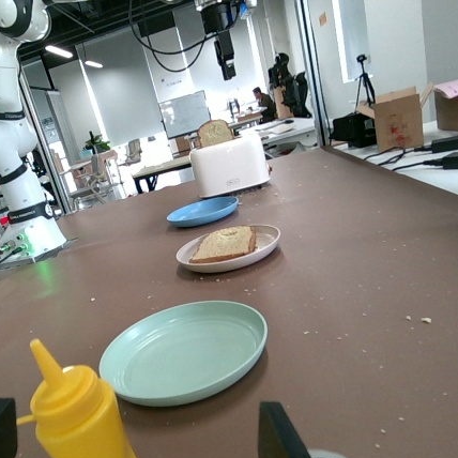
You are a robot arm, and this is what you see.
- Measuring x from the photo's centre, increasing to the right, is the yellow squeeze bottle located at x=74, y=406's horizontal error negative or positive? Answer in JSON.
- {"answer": "negative"}
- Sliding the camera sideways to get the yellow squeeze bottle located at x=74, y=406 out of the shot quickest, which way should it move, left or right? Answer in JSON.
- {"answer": "right"}
